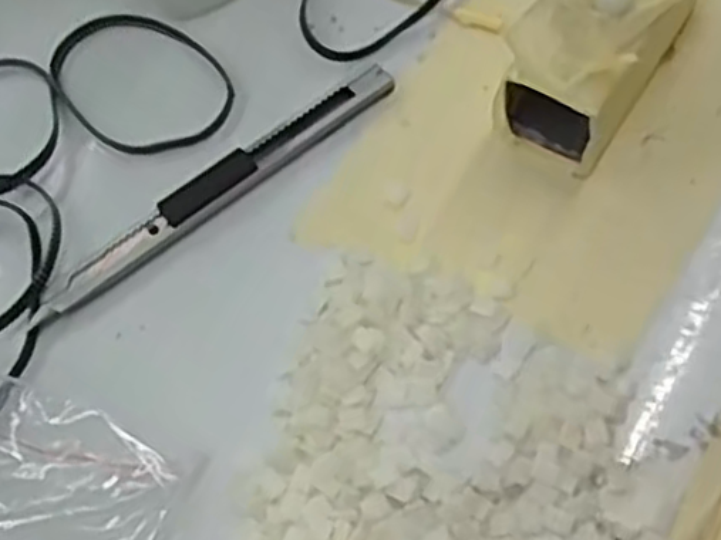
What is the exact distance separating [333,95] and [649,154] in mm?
103

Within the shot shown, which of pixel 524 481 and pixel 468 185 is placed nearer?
pixel 524 481

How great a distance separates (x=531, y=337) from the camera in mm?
265

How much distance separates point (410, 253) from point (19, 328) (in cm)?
11.7

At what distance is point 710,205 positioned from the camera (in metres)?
0.278

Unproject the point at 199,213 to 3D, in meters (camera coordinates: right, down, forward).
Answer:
(-0.049, -0.017, 0.291)

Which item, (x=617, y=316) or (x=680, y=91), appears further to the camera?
(x=680, y=91)

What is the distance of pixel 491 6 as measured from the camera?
0.321 metres

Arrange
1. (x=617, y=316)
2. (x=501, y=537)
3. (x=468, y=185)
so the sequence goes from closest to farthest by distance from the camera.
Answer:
1. (x=501, y=537)
2. (x=617, y=316)
3. (x=468, y=185)

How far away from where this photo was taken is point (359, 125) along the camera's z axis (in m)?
0.305

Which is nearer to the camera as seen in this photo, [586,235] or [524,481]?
[524,481]

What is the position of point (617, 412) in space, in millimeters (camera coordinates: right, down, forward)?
(70, 39, 251)

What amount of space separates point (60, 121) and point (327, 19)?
0.318ft

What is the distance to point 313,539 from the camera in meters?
0.243

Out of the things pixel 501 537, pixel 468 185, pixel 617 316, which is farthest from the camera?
pixel 468 185

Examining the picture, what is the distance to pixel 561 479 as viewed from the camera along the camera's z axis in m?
0.245

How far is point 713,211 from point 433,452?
0.366 feet

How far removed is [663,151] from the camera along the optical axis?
0.289 m

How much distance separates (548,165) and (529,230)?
0.024m

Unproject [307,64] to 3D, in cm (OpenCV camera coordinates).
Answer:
(-1.8, -6.9, 31.7)

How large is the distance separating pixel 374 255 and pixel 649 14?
105 millimetres

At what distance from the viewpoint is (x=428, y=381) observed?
260 mm

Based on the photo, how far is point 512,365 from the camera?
0.262 metres
